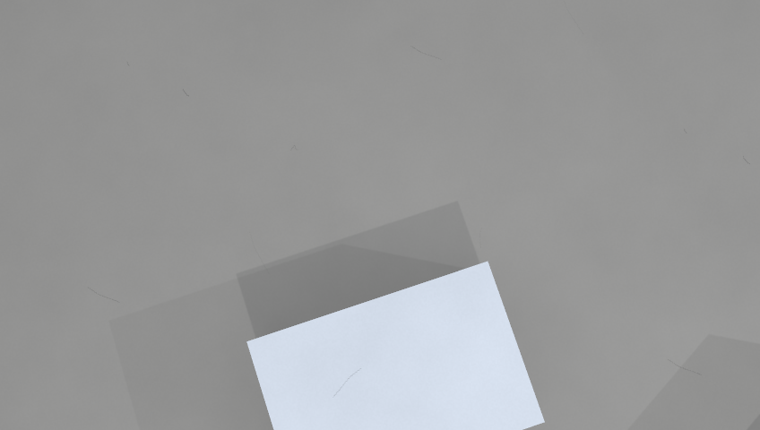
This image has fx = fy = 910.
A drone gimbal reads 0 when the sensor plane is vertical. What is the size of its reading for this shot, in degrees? 81°
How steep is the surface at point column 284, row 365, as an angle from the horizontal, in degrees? 0°
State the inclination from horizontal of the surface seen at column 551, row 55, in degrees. 0°
